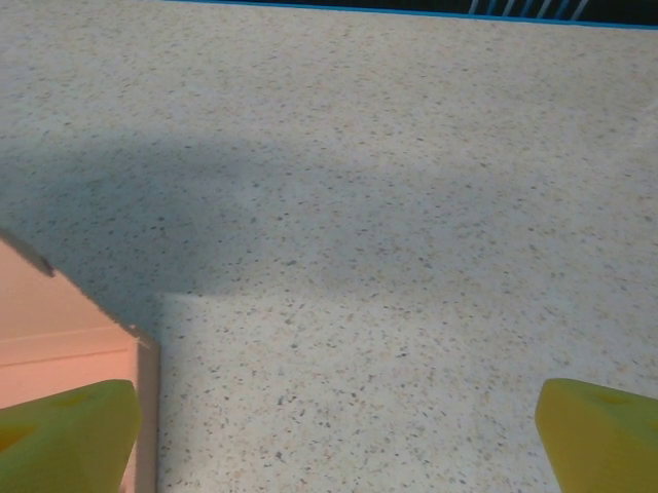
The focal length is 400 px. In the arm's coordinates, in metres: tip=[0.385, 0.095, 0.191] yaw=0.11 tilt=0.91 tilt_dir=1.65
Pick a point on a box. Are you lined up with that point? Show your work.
Box: pixel (63, 344)
Going straight down, the gripper lands at: (326, 427)
Offset right in the picture ≈ -0.163 m
Offset up in the picture ≈ 0.046 m
Picture right, in the arm's axes = (cos(yaw), sin(yaw)) = (cos(0.11), sin(0.11)) = (0.994, 0.110)
Picture up, in the arm's axes = (-sin(yaw), cos(yaw)) = (-0.110, 0.994)
Move = offset right · picture right + offset up · picture up = -0.163 · (0.994, 0.110) + 0.046 · (-0.110, 0.994) = (-0.167, 0.028) m
Target = tip + move = (0.385, 0.095) + (-0.167, 0.028) = (0.218, 0.123) m
Distance to move = √((-0.167)² + 0.028²) = 0.169 m
Lined up (within 0.02 m)? 0.169 ≥ 0.02, so no
